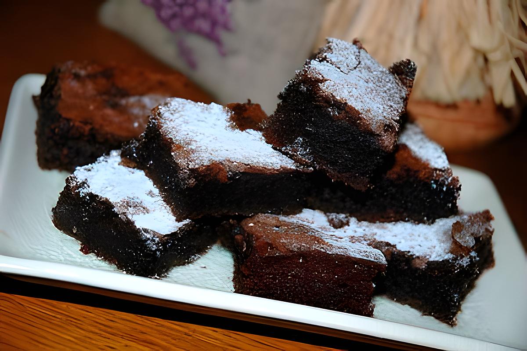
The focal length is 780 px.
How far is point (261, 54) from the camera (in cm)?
32.0
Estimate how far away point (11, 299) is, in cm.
28.8
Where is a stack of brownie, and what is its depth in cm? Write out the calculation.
Position in the image: (290, 194)
Edges: (68, 178), (489, 213)
Size in pixels = √((489 - 68)² + (213 - 178)²) = 422 px
True size ≈ 16.5 cm
Distance = focal length × true size / size in pixels = 780 × 16.5 / 422 = 30.5 cm
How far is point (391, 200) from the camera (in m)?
0.333
